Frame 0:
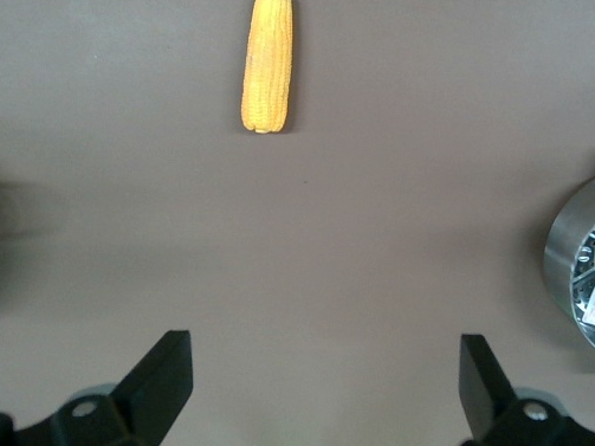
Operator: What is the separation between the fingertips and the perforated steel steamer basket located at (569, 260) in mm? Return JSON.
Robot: {"value_mm": 442}
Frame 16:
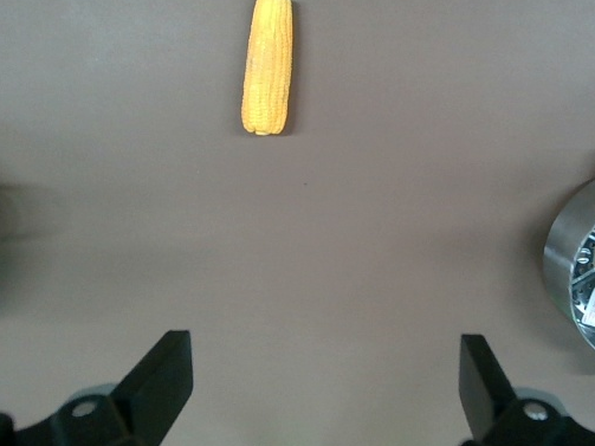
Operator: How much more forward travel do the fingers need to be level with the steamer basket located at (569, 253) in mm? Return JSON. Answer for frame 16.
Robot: {"value_mm": 357}
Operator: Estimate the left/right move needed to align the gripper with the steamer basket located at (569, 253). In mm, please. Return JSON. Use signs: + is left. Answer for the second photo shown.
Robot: {"left_mm": -257}
